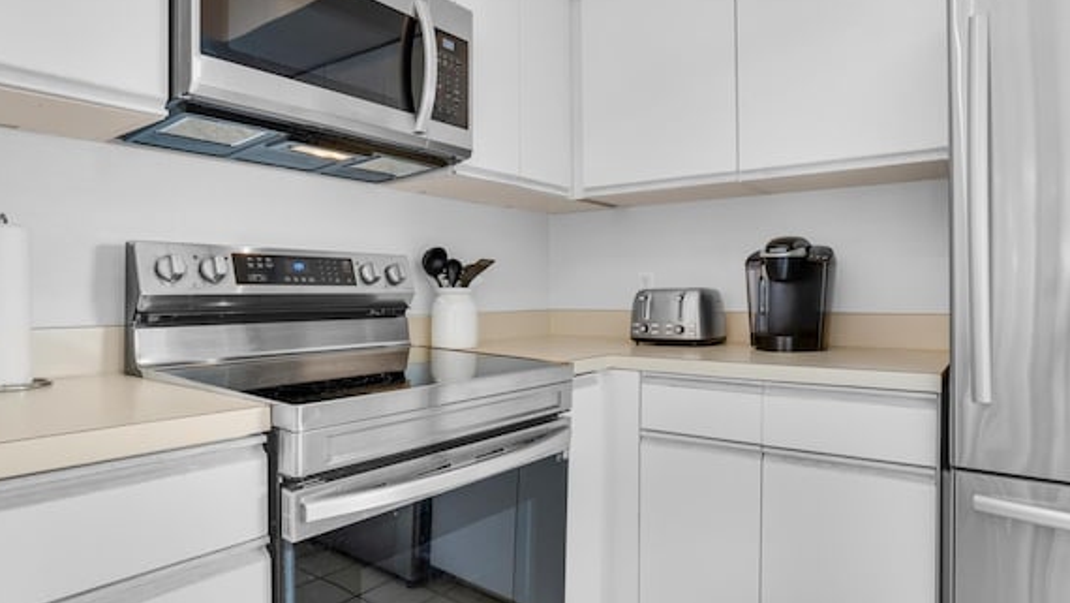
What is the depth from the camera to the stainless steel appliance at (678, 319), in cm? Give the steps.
Edges: (630, 316), (725, 316)
True size across the view ≈ 30.9 cm
Size in the image = 725 - 630 = 95 px
Focal length ≈ 660 px
Distance = focal length * true size / size in the image = 660 * 30.9 / 95 = 214.7 cm
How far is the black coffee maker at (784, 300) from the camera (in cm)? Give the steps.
Edges: (789, 235), (789, 351)
True size across the view ≈ 33.4 cm
Size in the image = 351 - 235 = 116 px
Distance = focal length * true size / size in the image = 660 * 33.4 / 116 = 190.0 cm
